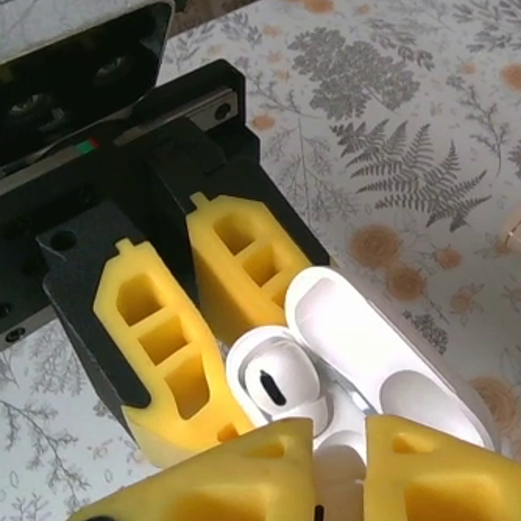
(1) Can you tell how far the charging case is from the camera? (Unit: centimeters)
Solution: 13.1
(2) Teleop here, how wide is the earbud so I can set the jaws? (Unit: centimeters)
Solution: 1.5
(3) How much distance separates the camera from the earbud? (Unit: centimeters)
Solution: 12.9
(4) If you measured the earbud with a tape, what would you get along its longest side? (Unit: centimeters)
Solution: 2.3
